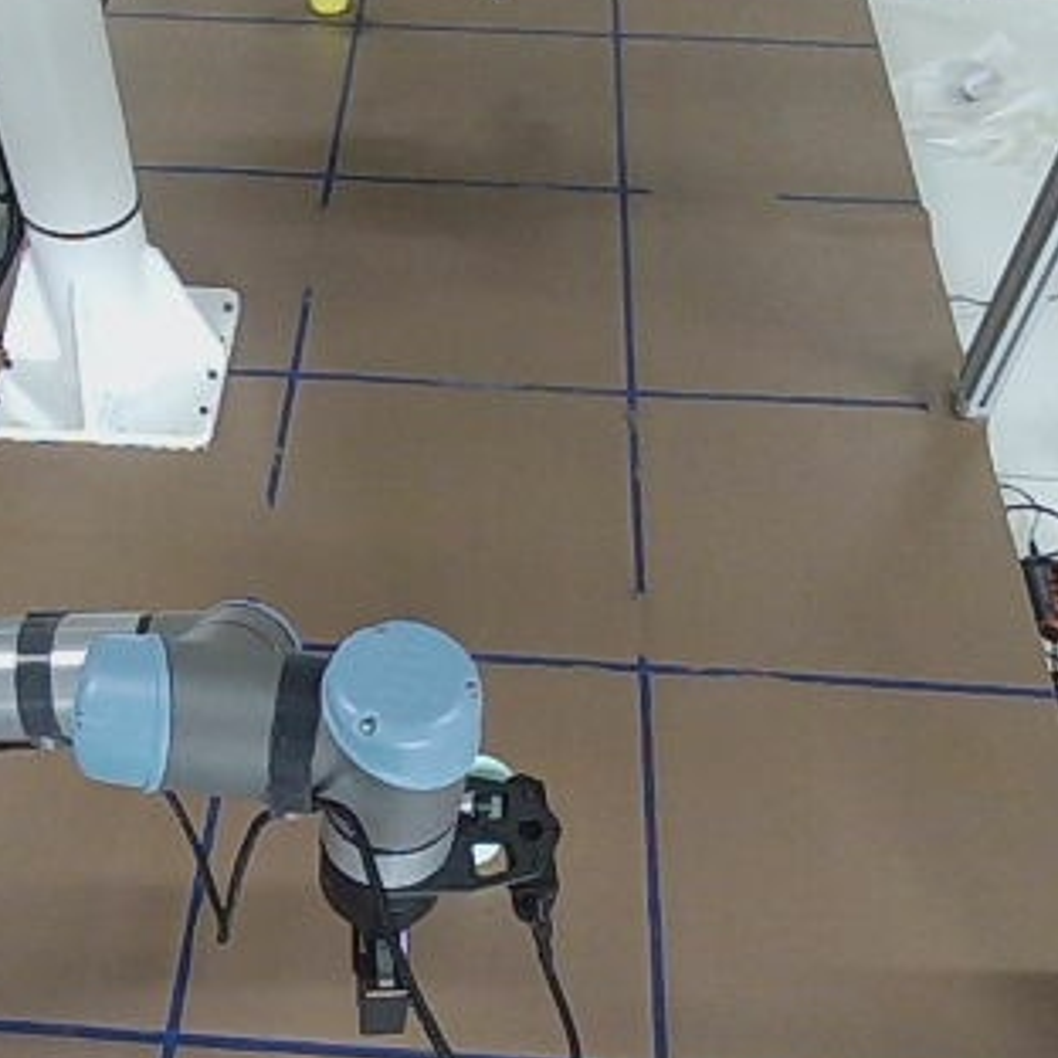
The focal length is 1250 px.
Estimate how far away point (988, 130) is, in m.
1.925
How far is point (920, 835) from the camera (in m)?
1.130
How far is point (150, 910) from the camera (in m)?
1.086
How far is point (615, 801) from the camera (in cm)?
114.9
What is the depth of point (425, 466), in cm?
139.6
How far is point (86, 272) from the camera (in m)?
1.308
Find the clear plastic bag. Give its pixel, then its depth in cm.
(981, 106), 194.9 cm
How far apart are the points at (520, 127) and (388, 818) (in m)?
1.460
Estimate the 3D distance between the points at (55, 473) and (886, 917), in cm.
96.7
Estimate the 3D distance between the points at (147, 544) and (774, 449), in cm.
70.6
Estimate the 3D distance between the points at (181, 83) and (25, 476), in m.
0.816
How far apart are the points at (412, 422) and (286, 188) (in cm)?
48.7
